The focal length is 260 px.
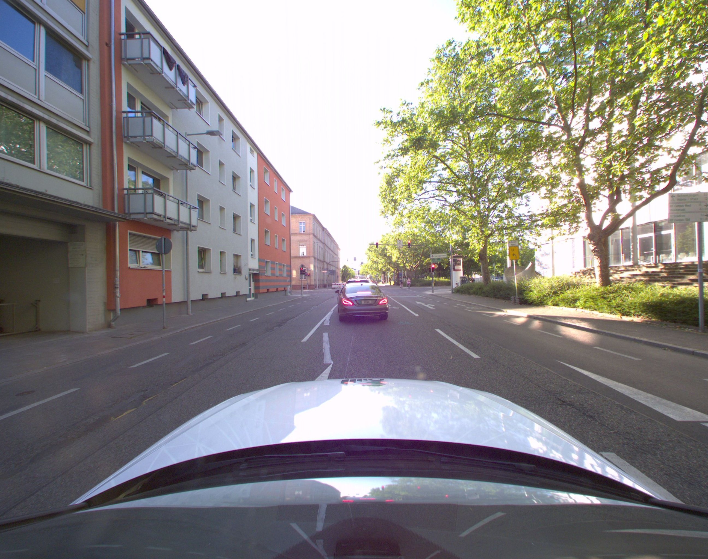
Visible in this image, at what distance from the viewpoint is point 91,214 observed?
778 cm

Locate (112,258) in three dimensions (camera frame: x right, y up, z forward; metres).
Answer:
(-8.42, 0.66, 9.07)

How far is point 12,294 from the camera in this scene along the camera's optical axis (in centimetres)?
860

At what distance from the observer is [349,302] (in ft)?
30.6

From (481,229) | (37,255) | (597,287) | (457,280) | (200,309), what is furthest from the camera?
(457,280)

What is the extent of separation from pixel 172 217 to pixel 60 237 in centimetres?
316

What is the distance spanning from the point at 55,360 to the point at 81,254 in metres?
4.34

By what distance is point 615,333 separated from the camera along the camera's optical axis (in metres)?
7.12

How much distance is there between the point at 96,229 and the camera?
8710mm

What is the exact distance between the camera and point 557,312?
10.8 meters

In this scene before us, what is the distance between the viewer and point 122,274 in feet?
30.9

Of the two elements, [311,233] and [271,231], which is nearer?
[271,231]

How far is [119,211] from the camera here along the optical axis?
9342 mm

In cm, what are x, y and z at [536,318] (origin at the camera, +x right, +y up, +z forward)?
(682, -156, 1016)

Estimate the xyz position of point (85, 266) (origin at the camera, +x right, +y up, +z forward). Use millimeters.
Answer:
(-8662, 346, 8393)

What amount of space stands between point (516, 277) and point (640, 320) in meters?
8.87

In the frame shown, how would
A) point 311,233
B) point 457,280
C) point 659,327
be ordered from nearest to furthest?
point 659,327
point 457,280
point 311,233

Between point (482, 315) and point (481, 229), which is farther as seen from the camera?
point (481, 229)

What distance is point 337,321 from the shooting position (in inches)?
384

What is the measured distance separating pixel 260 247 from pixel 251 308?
8.17 meters

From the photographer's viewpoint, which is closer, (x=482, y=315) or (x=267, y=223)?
(x=482, y=315)

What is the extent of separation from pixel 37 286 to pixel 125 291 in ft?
7.40

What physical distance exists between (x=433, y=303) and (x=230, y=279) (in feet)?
43.1
